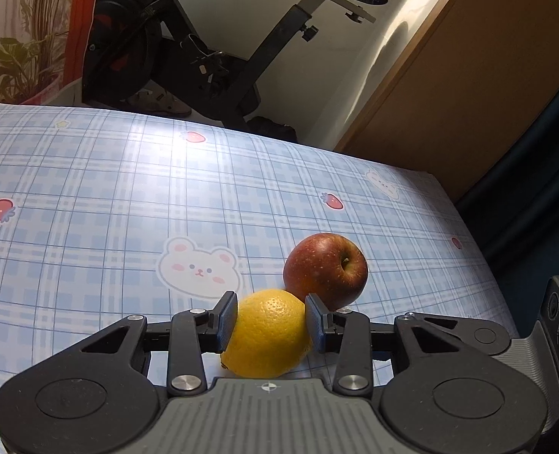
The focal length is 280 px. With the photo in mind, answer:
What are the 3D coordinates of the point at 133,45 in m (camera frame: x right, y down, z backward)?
(-0.480, -0.612, -0.714)

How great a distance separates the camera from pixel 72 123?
24.2 cm

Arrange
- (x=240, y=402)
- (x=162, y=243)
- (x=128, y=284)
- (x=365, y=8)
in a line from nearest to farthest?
1. (x=240, y=402)
2. (x=128, y=284)
3. (x=162, y=243)
4. (x=365, y=8)

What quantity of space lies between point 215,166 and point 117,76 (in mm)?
867

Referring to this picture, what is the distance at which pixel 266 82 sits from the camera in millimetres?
1085

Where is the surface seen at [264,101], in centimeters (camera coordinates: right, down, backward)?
(-6.3, -54.1, -114.8)

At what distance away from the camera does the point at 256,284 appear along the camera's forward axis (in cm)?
22.9

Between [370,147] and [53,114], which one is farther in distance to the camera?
[370,147]

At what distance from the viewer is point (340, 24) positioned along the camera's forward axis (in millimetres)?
853

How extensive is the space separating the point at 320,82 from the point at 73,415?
121.9 cm

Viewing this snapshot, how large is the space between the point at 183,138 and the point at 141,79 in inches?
30.18

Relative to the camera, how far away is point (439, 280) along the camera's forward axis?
1.131ft

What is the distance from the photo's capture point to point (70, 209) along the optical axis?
0.190 meters

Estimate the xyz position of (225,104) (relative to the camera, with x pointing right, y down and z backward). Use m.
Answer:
(-0.173, -0.403, -0.860)

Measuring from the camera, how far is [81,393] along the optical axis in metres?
0.045

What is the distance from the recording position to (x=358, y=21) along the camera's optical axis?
0.621 meters

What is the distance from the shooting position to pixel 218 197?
0.268 m

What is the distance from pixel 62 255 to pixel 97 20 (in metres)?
0.964

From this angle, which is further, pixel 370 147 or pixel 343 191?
pixel 370 147

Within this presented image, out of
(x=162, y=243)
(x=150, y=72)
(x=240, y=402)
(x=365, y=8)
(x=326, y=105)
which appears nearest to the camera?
(x=240, y=402)

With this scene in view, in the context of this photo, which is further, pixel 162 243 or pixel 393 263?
pixel 393 263

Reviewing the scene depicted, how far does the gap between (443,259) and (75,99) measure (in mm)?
1162

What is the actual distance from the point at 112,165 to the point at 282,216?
0.585 ft
